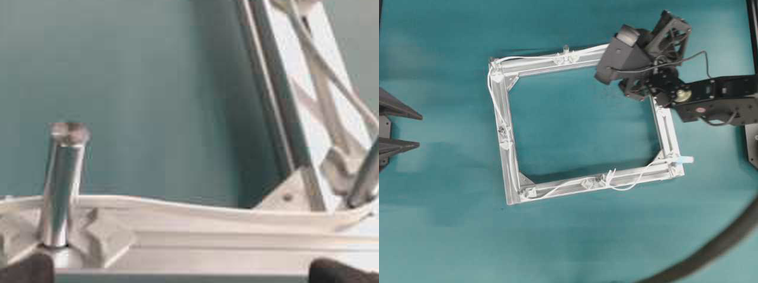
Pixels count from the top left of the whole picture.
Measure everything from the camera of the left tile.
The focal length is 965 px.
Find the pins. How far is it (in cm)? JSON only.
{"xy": [63, 183], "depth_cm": 32.1}
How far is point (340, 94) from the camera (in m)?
0.428
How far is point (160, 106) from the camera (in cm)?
44.4
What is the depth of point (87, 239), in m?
0.346
